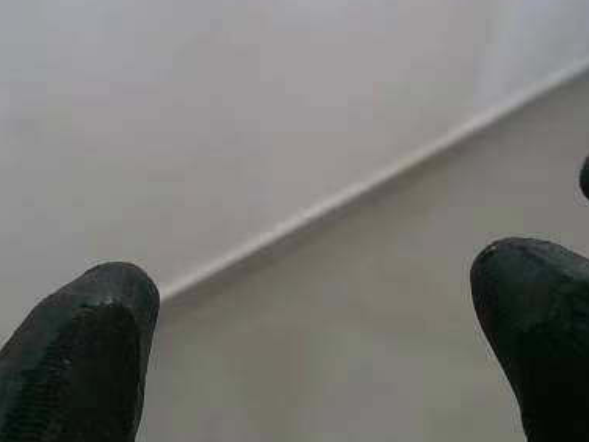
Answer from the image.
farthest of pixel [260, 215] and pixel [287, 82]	Pixel [260, 215].
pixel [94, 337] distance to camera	0.079 metres.
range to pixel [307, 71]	0.889 metres.
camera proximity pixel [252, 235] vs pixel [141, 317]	Pixel [141, 317].
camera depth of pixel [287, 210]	1.062 metres.
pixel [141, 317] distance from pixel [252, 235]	0.946 metres.
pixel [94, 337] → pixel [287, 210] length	0.983 metres.
